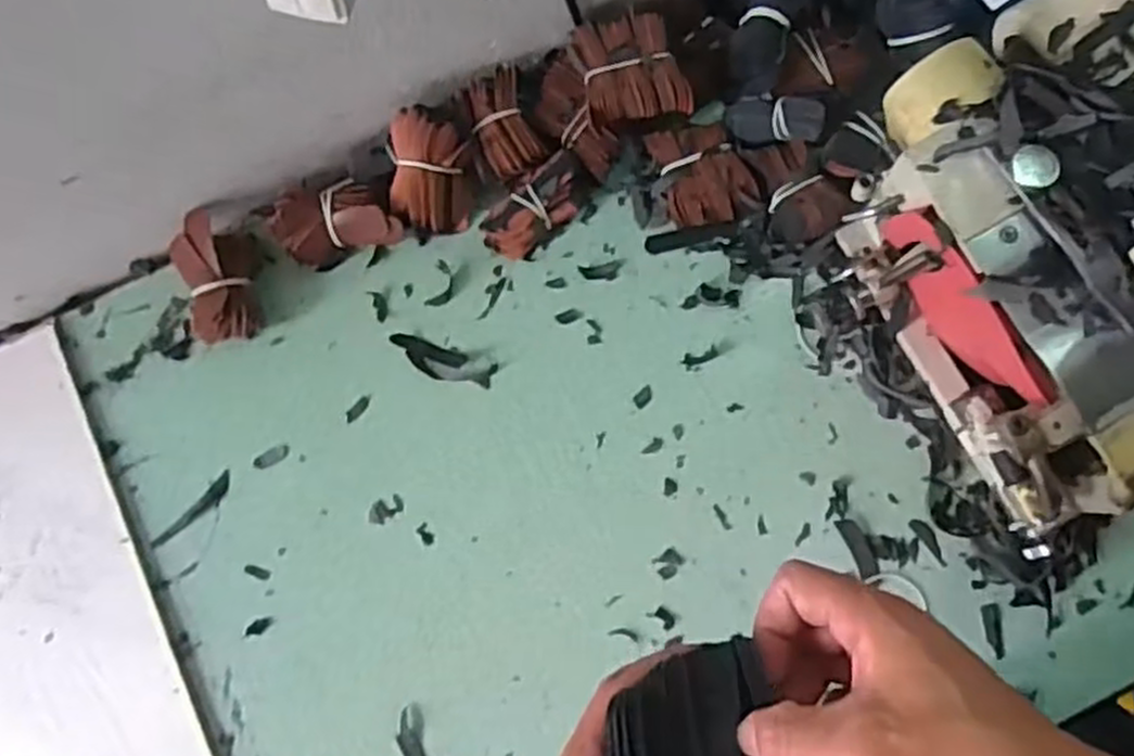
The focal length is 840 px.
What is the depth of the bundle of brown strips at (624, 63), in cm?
57.8
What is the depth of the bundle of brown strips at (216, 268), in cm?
57.9
